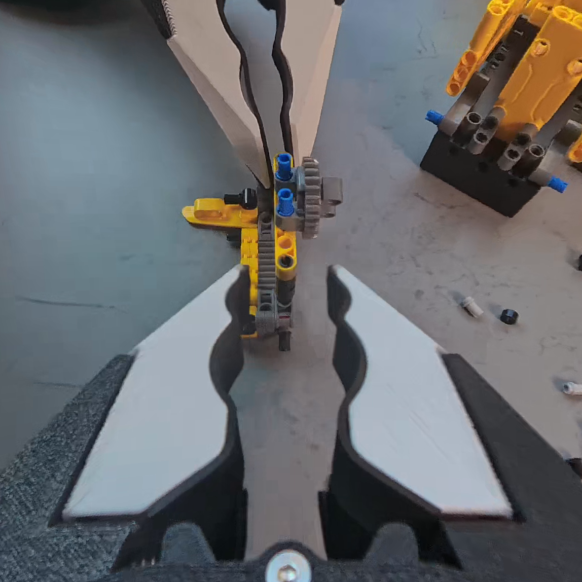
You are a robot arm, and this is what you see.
Report the depth value at the surface at <346, 147>. (in centimetres)
23.2 cm
Which is the closer of the two, the surface at <510, 308> or the brick model at <544, 76>?
The brick model at <544, 76>
camera to the surface at <326, 360> distance pls
(in centimetres)
18.7 cm
If I'm looking through this camera, how far away is the surface at <260, 310>? (in centimetres)
17.0 cm
I need to know: is the surface at <501, 16> nearer the camera than the surface at <102, 167> is? Reply YES or NO.
YES
How far does the camera sit from the surface at <61, 391>? (in centimetres)
17.7 cm
